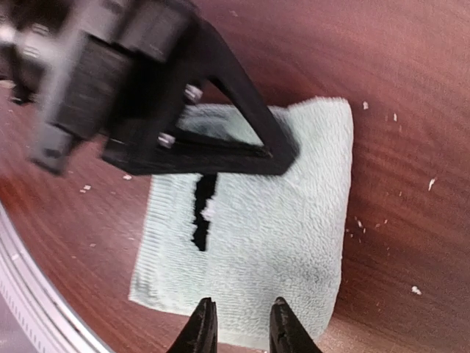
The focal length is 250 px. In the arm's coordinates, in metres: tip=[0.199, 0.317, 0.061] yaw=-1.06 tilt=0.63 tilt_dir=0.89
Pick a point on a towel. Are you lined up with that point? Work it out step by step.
Towel: pixel (276, 231)
Where the gripper would land if lowered vertically: (261, 284)
Error right in the image ≈ 0.009 m
Error up in the image ≈ 0.030 m
Image right, in the arm's axes = (cos(yaw), sin(yaw)) = (cos(-1.06), sin(-1.06)) = (0.489, -0.872)
Image up, in the arm's axes = (-sin(yaw), cos(yaw)) = (0.872, 0.489)
Move = error right * image right + error up * image up = 0.009 * (0.489, -0.872) + 0.030 * (0.872, 0.489) = (0.031, 0.007) m
New position = tip + move = (0.199, 0.317) + (0.031, 0.007) = (0.230, 0.324) m
Distance to move = sqrt(0.031^2 + 0.007^2) = 0.032 m
Lined up (within 0.02 m)? 0.032 >= 0.02, so no
